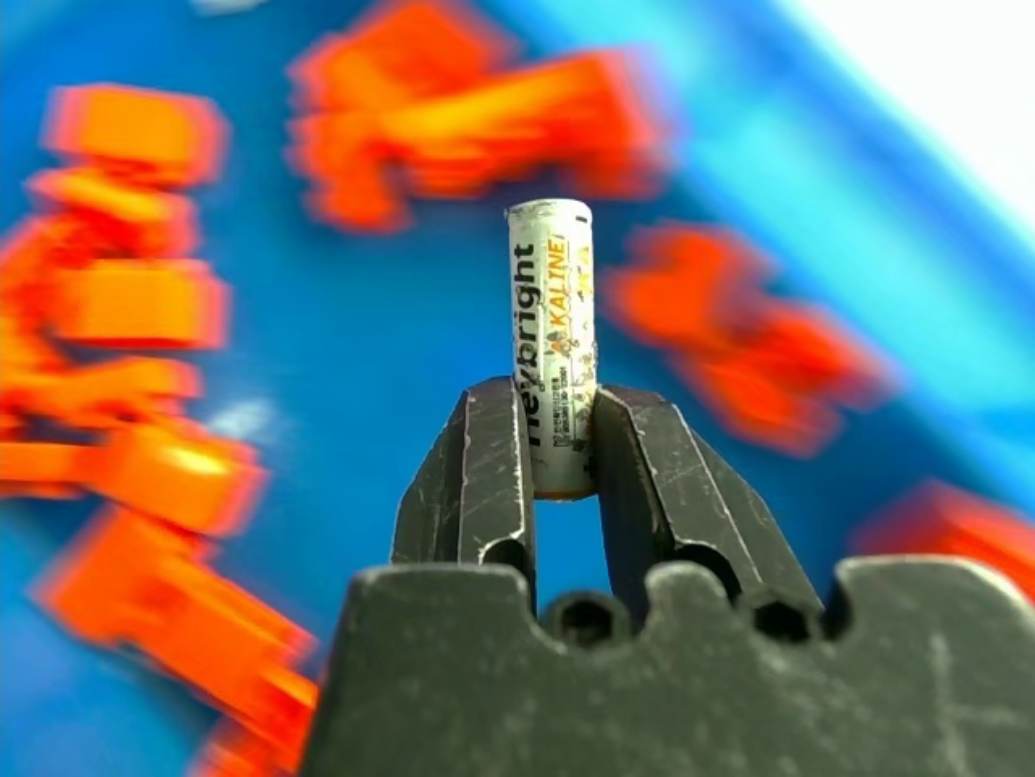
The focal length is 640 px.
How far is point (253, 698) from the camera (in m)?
0.152
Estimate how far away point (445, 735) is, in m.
0.040
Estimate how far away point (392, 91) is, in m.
0.176
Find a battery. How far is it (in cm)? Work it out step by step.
Pixel: (552, 230)
Opposite edges: (547, 199), (560, 498)
Size in pixels = √((560 - 547)² + (498 - 199)²) = 299 px
Physical size ≈ 4.6 cm
Distance = focal length × physical size / size in pixels = 640 × 4.6 / 299 = 9.8 cm
